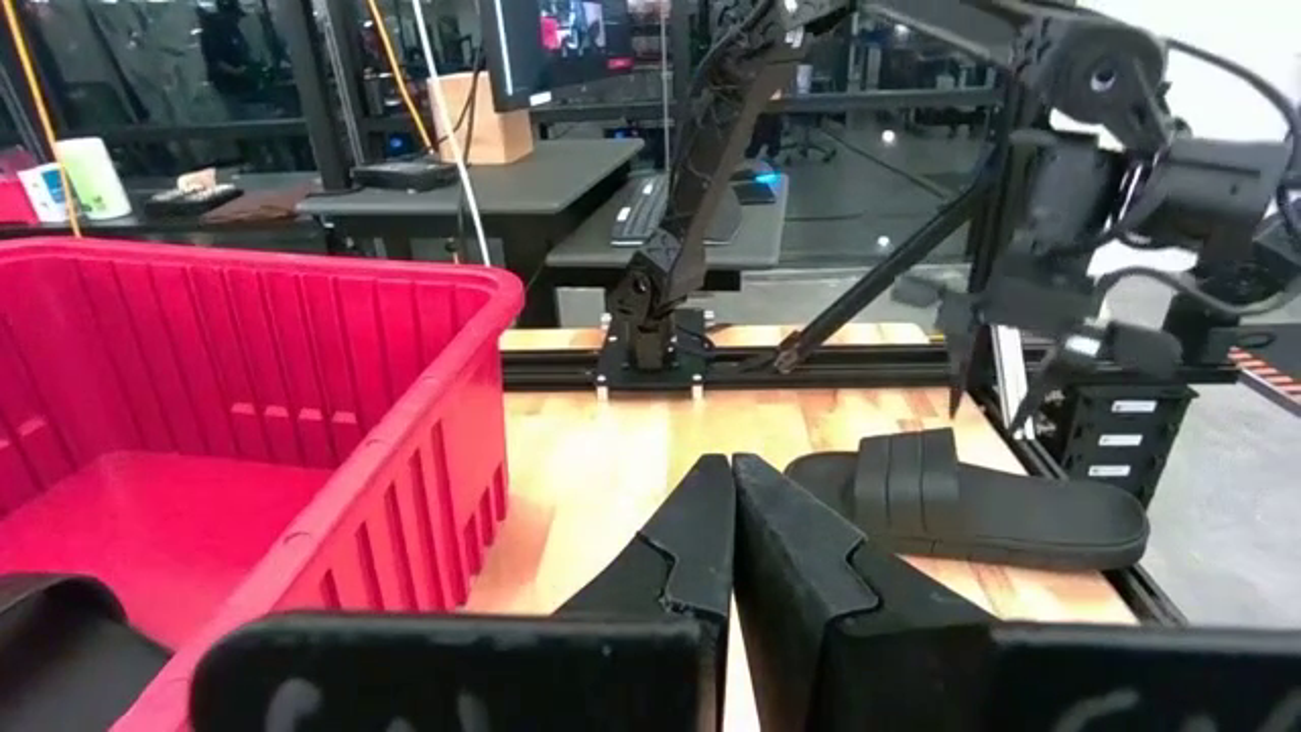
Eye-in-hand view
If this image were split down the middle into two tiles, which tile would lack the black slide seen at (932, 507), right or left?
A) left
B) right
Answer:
A
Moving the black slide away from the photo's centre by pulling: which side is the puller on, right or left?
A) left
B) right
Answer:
B
